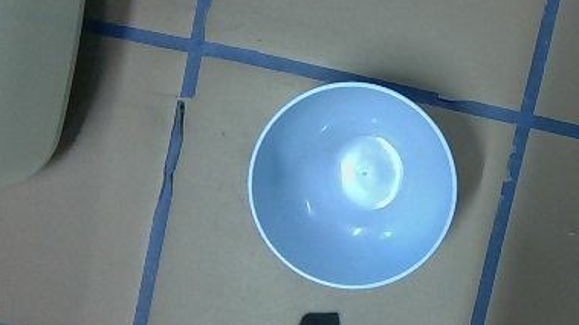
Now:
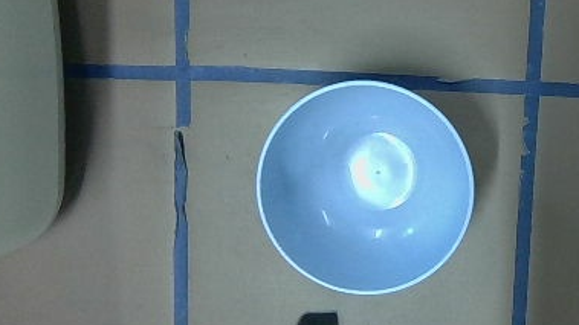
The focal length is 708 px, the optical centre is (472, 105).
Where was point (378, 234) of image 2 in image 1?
[355, 232]
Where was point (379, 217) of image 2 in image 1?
[359, 216]
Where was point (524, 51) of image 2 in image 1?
[524, 83]
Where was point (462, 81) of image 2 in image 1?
[460, 101]
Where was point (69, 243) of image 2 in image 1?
[53, 190]
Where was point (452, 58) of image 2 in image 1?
[455, 78]
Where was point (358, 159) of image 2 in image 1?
[349, 157]
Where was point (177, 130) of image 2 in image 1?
[181, 100]
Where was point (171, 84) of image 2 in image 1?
[183, 55]
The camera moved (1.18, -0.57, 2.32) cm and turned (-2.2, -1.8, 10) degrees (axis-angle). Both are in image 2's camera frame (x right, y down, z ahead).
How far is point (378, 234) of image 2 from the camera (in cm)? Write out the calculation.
In image 1: (355, 232)
Lens distortion: small
Without the rotation = (355, 232) rotated by (2.2, 1.8, -10) degrees = (399, 220)
Shift in x = 399 - 378 = 21 px
Pixels from centre = 399 - 472 = -73 px
Depth = (focal length * move right - pixels from centre * move ahead) / shift = (708 * 1.18 - (-73) * 2.32) / 21 = (835.44 - (-169.36)) / 21 = 1004.8 / 21 = 47.8 cm
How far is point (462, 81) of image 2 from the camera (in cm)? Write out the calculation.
In image 1: (460, 101)
Lens distortion: small
Without the rotation = (460, 101) rotated by (2.2, 1.8, -10) degrees = (479, 74)
Shift in x = 479 - 462 = 17 px
Pixels from centre = 479 - 472 = 7 px
Depth = (focal length * move right - pixels from centre * move ahead) / shift = (708 * 1.18 - 7 * 2.32) / 17 = (835.44 - 16.24) / 17 = 819.2 / 17 = 48.2 cm
